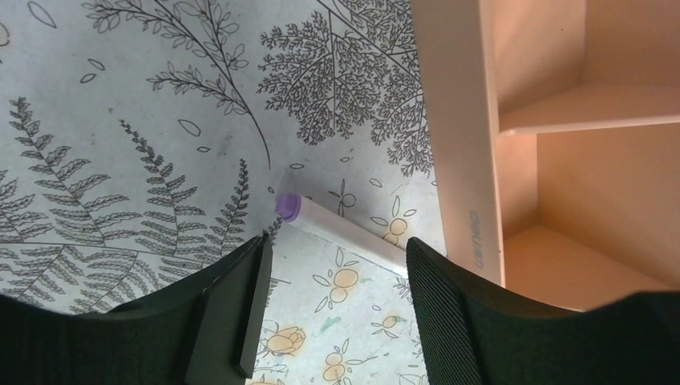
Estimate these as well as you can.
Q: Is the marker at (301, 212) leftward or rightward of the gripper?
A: Looks like left.
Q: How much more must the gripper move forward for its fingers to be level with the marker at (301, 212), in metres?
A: Close to 0.005 m.
